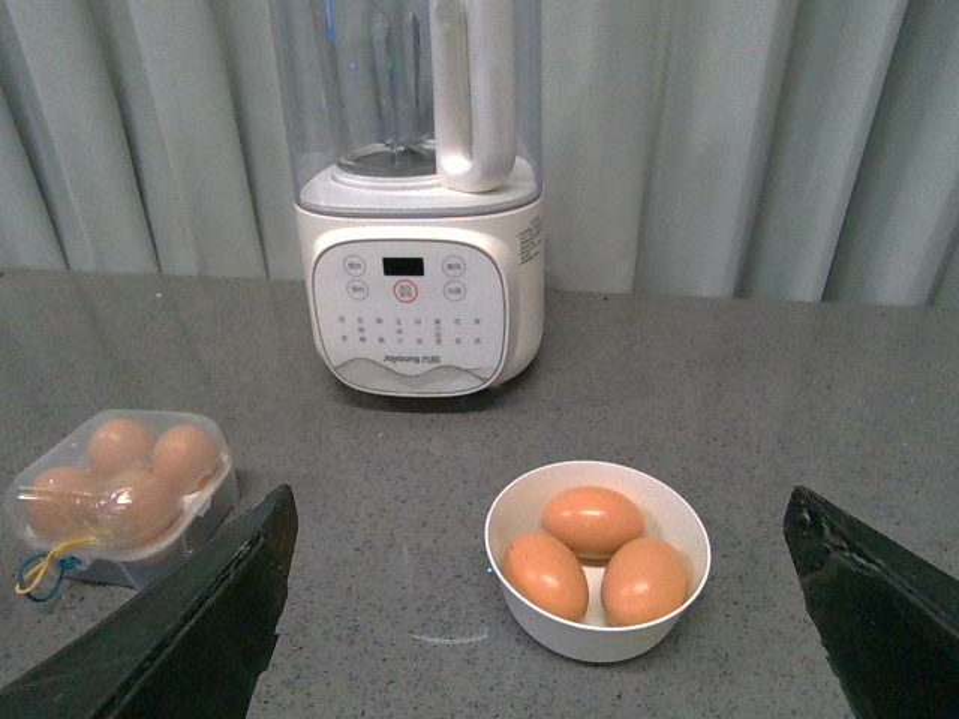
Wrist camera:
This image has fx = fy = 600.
Would a 8 centimetres slot accommodate the egg at (x=541, y=568) widthwise?
A: No
B: Yes
Answer:
B
how wide the white bowl at (x=588, y=640) is?
A: 12 centimetres
B: 4 centimetres
C: 6 centimetres
D: 21 centimetres
Answer:
A
How long does the egg at (x=541, y=568) measure from end to end?
A: 5 centimetres
B: 3 centimetres
Answer:
A
